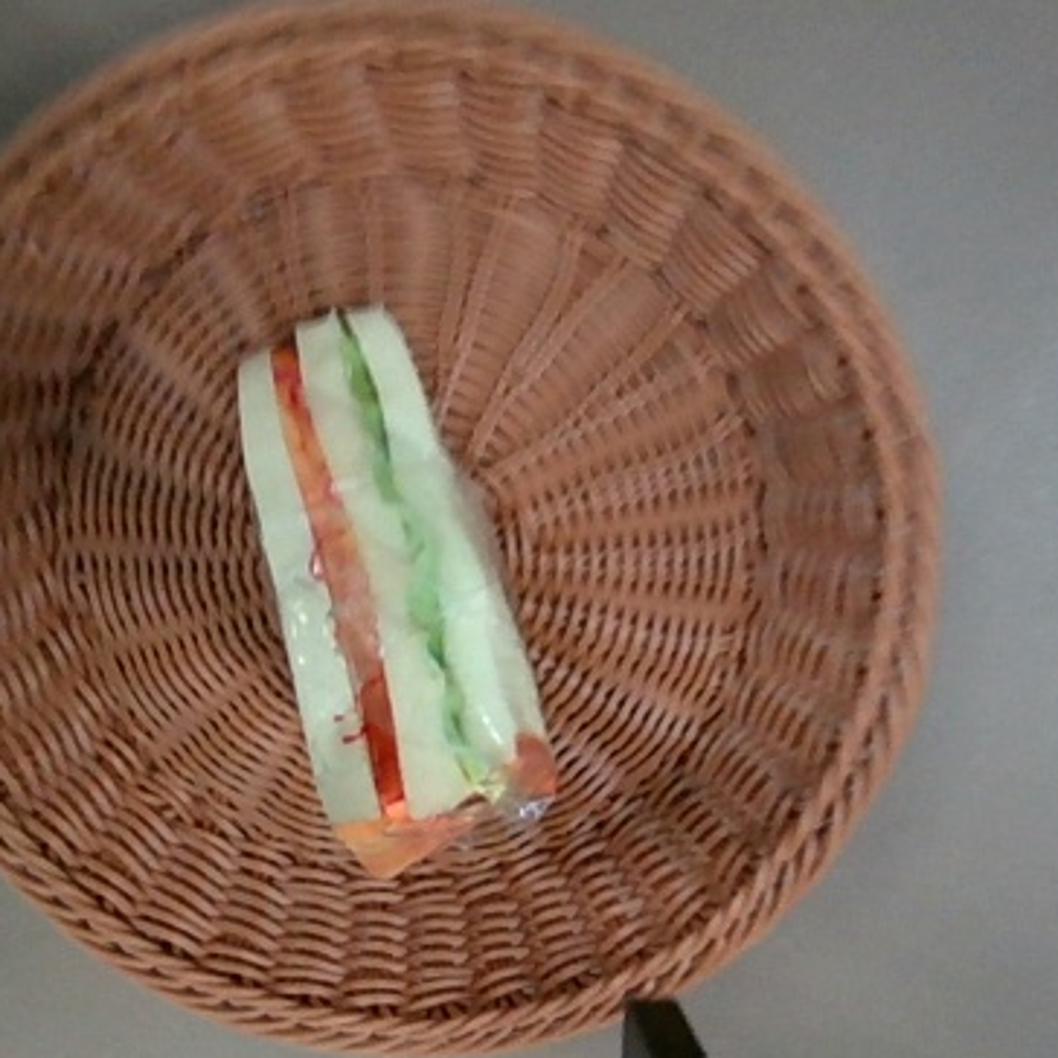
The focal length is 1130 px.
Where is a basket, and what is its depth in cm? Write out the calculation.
Location: (742, 295)
Endpoints: (398, 1), (398, 1050)
Apparent size = 1050 - 1 = 1049 px
True size ~ 28.4 cm
Distance from the camera = focal length * true size / apparent size = 1130 * 28.4 / 1049 = 30.6 cm
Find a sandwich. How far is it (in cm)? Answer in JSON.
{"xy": [385, 588], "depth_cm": 27.1}
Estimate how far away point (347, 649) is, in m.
0.268
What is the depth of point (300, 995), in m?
0.335
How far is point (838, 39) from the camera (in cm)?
31.3
